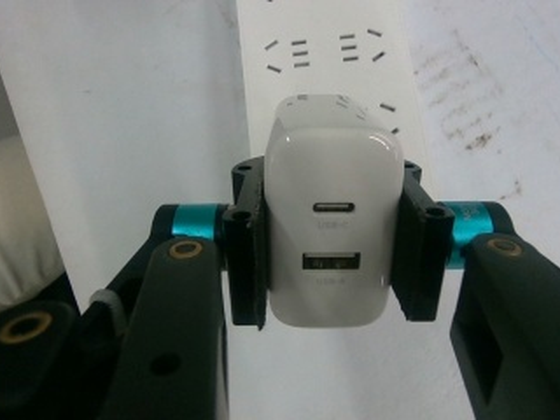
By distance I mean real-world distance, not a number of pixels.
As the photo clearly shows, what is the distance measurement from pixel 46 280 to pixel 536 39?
0.446 m

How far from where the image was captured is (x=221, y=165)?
21.8 cm

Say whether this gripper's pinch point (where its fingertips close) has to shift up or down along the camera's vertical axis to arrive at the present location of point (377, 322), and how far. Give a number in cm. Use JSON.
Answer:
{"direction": "down", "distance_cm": 5.3}

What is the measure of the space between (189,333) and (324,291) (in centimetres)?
5.1

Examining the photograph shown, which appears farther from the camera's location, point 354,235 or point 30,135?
point 30,135

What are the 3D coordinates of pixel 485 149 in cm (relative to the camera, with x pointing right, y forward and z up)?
(11.6, 21.0, 3.4)

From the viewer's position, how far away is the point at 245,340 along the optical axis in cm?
20.0

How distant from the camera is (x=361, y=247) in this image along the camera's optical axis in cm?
9.4

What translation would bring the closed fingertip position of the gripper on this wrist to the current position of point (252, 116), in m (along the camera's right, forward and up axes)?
(-0.026, 0.078, 0.053)

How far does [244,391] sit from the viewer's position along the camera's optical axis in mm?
196

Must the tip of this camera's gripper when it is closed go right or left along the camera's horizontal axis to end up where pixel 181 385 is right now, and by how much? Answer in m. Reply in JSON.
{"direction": "left", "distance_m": 0.024}

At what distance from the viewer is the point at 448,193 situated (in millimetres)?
207

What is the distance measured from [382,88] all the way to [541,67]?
0.108m

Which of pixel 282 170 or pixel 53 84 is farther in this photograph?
pixel 53 84

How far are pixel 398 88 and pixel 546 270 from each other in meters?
0.142

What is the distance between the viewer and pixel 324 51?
194 mm

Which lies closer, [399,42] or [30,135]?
[399,42]

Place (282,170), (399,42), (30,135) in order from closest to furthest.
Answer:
(282,170) → (399,42) → (30,135)

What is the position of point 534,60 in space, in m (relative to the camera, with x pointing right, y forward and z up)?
(0.150, 0.218, 0.088)

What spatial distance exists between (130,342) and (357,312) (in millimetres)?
65

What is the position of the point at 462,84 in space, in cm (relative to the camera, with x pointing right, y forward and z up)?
(10.7, 21.8, 7.3)

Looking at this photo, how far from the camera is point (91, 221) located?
0.217 metres

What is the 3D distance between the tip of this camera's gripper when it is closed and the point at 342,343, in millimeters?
107

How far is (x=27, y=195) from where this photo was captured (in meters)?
0.348

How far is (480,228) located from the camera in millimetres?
84

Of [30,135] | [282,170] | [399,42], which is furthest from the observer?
[30,135]

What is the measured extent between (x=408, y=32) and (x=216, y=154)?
0.449 feet
